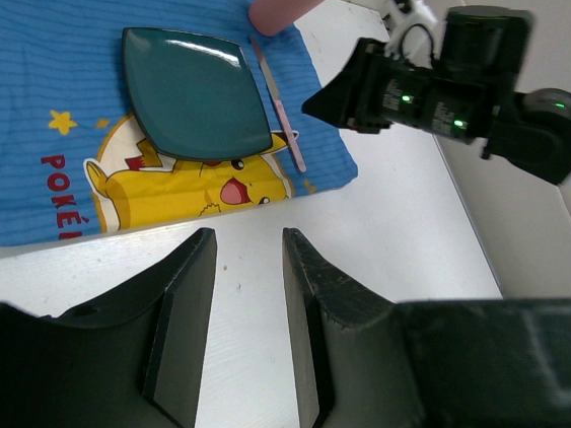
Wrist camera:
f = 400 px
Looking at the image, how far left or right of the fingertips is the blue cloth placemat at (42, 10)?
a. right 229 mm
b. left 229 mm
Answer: b
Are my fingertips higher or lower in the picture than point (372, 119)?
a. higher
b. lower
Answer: b
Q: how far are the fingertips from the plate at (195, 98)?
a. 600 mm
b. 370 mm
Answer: b
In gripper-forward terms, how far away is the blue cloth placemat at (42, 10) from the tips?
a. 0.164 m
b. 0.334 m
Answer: b
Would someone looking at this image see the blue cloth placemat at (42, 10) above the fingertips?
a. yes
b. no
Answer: a
